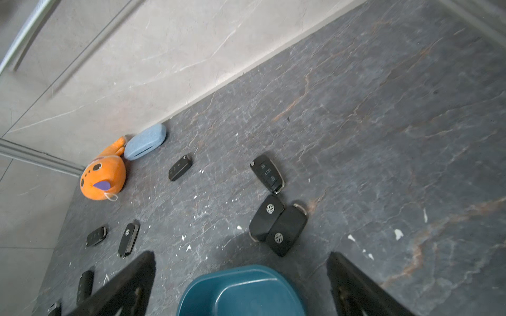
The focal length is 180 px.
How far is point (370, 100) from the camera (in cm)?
27.4
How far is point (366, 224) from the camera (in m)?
0.22
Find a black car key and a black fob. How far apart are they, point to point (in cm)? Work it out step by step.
Black car key: at (262, 166), depth ≈ 30.0 cm
Black fob: at (85, 286), depth ≈ 41.6 cm
Offset in the image plane ≈ 48.6 cm
Depth offset = 41.6 - 30.0 = 11.6 cm
Straight-line distance = sqrt(offset in the image plane^2 + depth offset^2) = sqrt(48.6^2 + 11.6^2) = 50.0 cm
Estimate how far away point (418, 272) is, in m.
0.18
